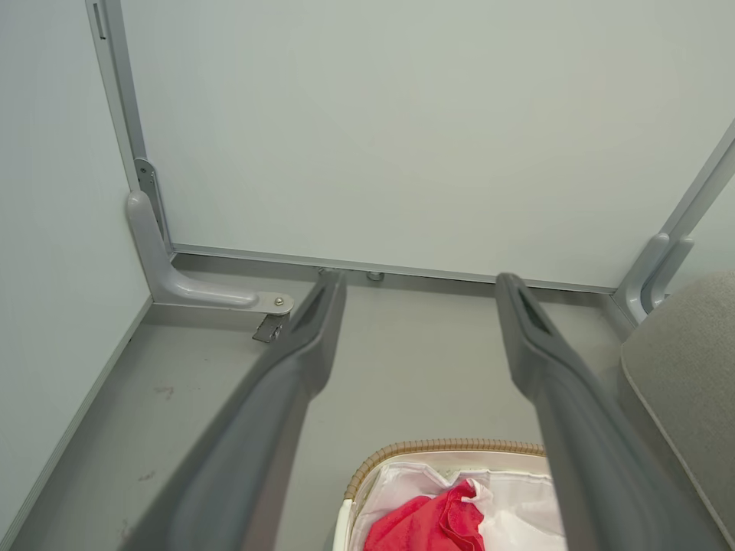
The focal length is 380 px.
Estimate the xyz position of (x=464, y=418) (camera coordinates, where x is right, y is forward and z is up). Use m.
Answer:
(0.158, 0.599, -0.234)

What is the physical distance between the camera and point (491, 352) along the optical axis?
71.2cm

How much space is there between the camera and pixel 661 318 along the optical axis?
51.2 centimetres

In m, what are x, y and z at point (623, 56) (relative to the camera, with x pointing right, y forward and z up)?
(0.384, 0.500, 0.332)

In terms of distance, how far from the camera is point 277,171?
620mm

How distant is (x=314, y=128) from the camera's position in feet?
1.883

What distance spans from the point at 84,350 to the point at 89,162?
213 millimetres

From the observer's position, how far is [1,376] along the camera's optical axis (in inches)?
13.42

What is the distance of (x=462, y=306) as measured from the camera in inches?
31.60

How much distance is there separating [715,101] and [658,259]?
326 mm

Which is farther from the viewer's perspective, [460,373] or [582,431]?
[460,373]

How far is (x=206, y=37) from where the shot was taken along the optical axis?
0.496 m

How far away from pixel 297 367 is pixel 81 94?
1.514 feet

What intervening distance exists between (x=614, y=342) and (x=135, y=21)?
3.335 ft

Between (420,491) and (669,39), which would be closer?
(420,491)

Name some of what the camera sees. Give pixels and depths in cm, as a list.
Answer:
- red garment (433, 524): 38.5 cm

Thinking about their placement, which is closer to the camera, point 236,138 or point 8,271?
point 8,271

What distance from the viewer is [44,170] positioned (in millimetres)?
359
